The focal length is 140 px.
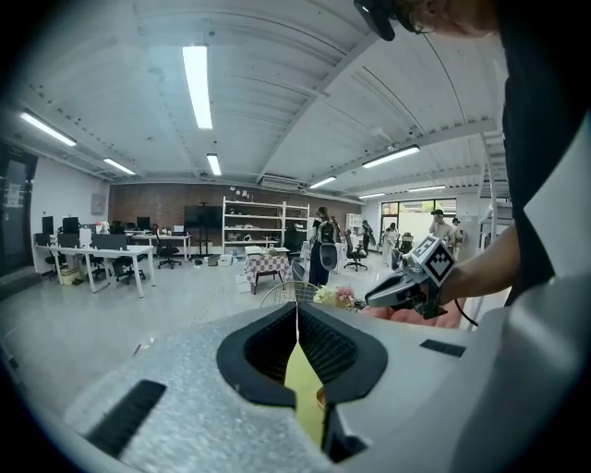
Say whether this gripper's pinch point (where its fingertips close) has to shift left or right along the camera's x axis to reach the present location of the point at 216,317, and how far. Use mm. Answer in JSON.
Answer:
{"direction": "left", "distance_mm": 1048}

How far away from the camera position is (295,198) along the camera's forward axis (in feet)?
16.91

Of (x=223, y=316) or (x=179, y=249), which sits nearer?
(x=223, y=316)

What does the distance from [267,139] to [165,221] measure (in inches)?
169.55

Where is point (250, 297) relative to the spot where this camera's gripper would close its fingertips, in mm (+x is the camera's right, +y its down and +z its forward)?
(-763, 1020, 2073)

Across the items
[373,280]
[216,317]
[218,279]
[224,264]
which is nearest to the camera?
[216,317]

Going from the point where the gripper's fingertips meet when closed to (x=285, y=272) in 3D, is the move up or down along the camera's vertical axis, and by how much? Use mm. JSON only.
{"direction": "down", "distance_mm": 636}

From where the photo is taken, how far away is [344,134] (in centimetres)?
219.0

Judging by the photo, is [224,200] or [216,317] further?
[224,200]

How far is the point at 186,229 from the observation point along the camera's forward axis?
3.88 meters

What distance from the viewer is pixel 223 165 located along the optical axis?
3.64 metres

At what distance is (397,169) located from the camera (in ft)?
10.59

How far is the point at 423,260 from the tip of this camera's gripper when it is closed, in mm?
249

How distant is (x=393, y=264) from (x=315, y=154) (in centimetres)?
303.4

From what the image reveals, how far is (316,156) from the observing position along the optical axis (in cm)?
318.2

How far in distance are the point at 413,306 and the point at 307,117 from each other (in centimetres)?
259.1

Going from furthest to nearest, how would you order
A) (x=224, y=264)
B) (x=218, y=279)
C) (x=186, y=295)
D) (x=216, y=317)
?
(x=224, y=264) → (x=218, y=279) → (x=186, y=295) → (x=216, y=317)

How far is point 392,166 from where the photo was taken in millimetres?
3139

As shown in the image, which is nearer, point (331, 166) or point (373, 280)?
point (373, 280)

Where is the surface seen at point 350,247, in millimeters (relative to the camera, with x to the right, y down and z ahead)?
(1680, 404, 4059)

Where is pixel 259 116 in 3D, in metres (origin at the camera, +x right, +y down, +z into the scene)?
(-0.582, -1.886, 1.812)

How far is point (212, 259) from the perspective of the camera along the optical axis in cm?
369.4

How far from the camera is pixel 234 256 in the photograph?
13.484 ft

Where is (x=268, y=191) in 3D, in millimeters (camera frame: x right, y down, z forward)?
(-979, -1534, 4881)

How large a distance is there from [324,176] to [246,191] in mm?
2625

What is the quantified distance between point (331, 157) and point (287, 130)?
60.41 inches

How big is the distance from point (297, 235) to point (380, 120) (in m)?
3.79
